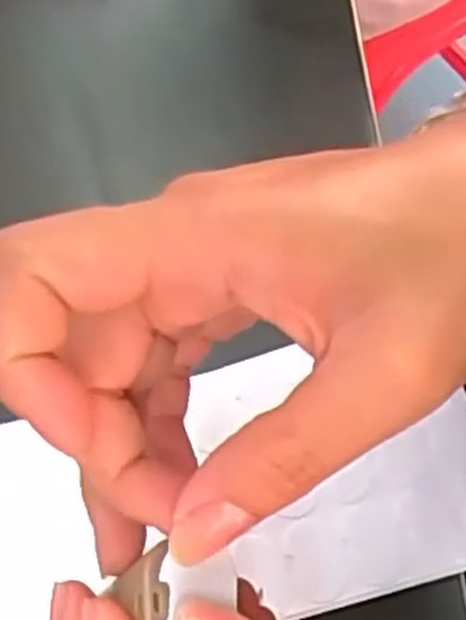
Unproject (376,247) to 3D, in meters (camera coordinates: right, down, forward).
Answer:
(0.028, -0.012, 0.170)

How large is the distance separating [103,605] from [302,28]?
13.47 inches

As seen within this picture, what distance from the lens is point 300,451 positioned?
0.172m

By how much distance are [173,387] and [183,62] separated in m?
0.281

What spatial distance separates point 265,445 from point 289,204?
0.157 feet

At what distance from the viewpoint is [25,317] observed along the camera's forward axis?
0.534ft

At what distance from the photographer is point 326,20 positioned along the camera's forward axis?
45.2 cm

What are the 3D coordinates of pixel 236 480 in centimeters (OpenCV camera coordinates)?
(0.1, 3.5, 17.5)

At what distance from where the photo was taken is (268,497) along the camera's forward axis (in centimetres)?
17.5

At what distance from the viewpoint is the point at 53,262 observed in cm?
16.1

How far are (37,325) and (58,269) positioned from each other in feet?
0.038

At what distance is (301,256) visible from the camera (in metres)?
0.165

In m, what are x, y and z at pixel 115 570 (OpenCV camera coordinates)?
(-0.027, 0.060, 0.199)

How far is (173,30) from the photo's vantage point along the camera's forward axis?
449 mm

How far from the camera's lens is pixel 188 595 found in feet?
0.600

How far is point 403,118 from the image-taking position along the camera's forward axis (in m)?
1.097

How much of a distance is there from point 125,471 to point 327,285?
0.060m
